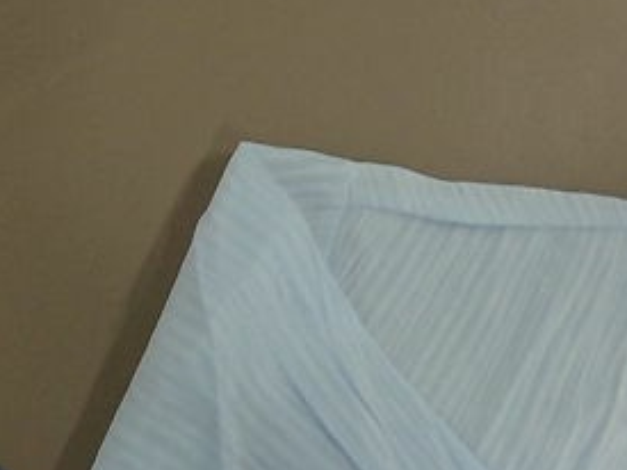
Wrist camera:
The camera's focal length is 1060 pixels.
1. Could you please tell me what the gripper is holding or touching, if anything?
No gripper is visible in the photo, so nothing can be seen being held or touched.
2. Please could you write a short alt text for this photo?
A light blue, finely striped piece of fabric lies on a plain brown surface.
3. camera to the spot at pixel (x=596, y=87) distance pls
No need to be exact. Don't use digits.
Forty-two centimetres.
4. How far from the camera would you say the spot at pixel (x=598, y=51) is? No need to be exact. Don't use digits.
Forty-three centimetres.
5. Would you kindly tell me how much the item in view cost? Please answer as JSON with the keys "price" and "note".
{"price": null, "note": "The price can't be told from the photo."}
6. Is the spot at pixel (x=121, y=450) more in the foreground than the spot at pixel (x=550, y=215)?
Yep.
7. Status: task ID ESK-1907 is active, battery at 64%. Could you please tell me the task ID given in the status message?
The task ID is ESK-1907.
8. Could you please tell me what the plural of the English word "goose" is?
The plural of "goose" is "geese".
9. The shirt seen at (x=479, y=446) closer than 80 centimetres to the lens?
Yep.
